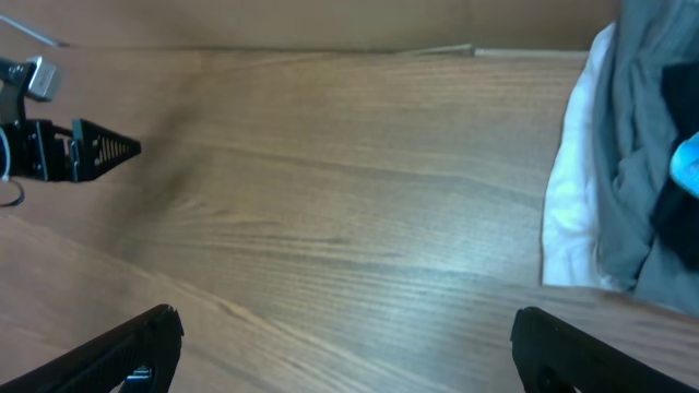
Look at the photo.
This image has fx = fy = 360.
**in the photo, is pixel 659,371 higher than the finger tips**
No.

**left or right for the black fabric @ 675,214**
Right, judging by the image.

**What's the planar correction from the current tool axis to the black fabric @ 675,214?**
You'd move 22.7 cm to the right and 4.2 cm down.

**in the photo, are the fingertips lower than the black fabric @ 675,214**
Yes.

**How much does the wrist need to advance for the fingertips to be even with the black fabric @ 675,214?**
14.5 cm more.

